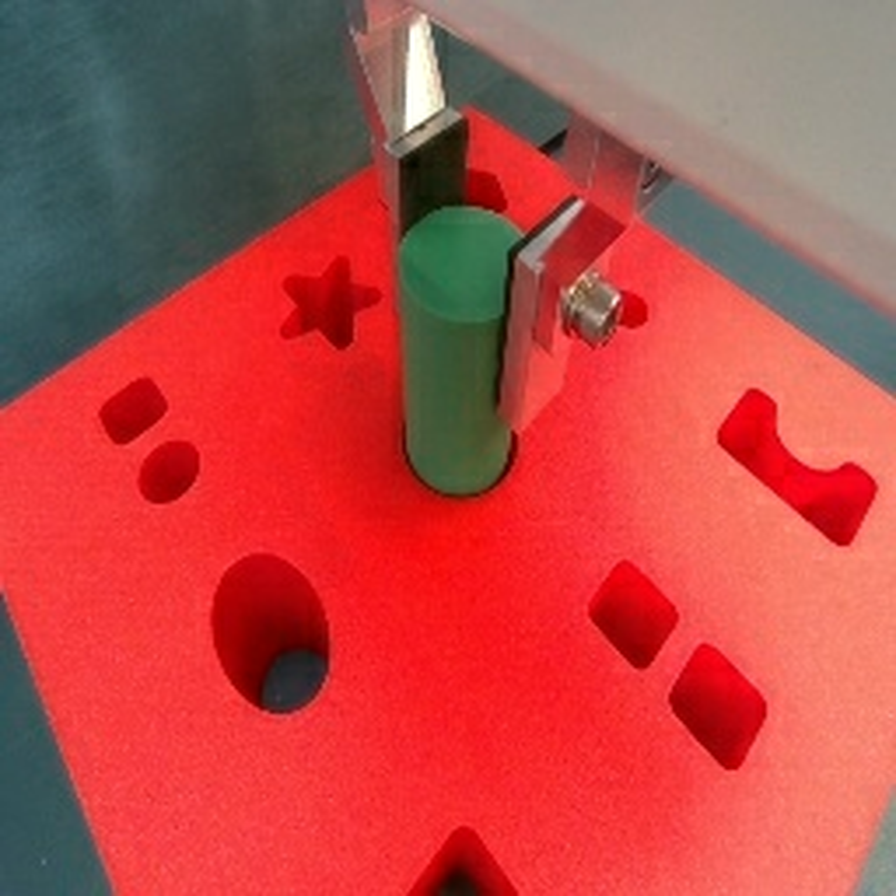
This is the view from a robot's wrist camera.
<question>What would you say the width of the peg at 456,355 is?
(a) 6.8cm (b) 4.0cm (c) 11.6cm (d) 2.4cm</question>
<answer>(d) 2.4cm</answer>
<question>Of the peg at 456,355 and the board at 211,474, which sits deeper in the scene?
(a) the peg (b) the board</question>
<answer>(b) the board</answer>
